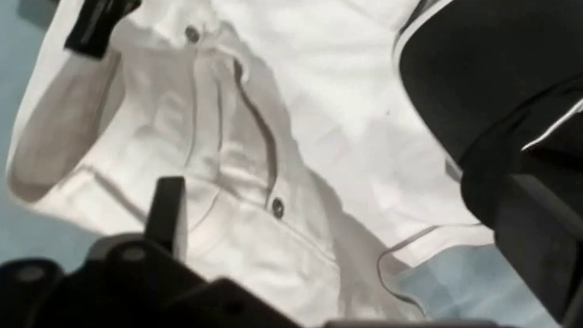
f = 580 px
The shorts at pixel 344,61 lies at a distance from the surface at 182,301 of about 0.288 m.
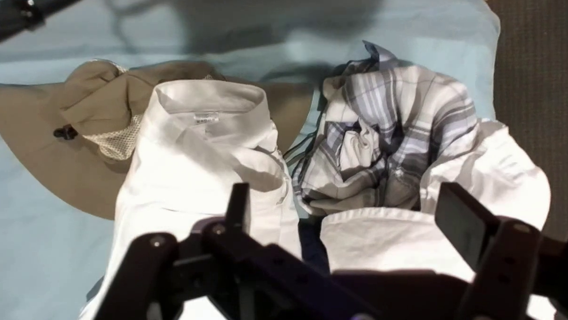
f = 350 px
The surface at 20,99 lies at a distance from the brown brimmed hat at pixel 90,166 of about 0.108 m.
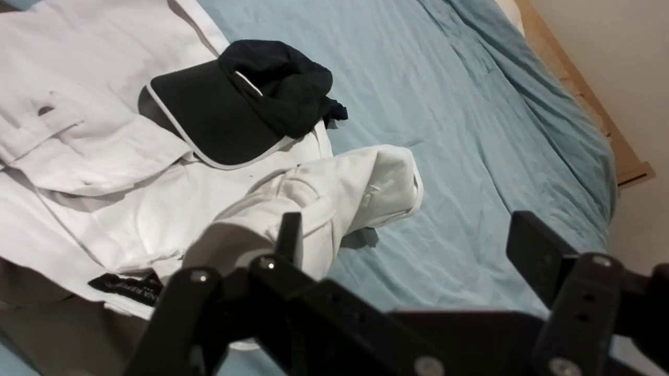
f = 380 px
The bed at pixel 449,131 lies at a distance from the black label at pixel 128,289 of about 0.744 m.
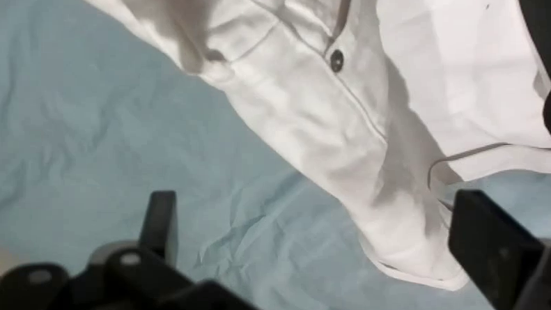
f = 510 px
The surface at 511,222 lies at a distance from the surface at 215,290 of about 0.087 m.
